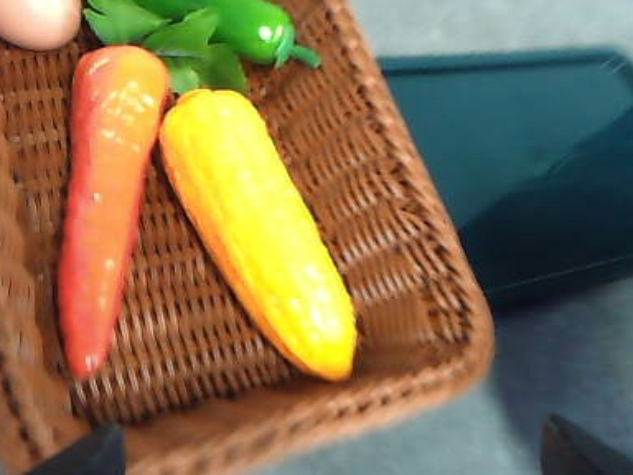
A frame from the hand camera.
The picture puts the orange-yellow cob at <256, 228> at a depth of thirty-one centimetres.
Relative to the camera, the spot at <521, 169> sits at a depth of forty-six centimetres.
From where the picture was taken, the spot at <414, 408> is about twenty-nine centimetres away.
The spot at <376, 202> is at a depth of thirty-five centimetres.
Judging by eye, the spot at <327, 287> is thirty-one centimetres from the camera.
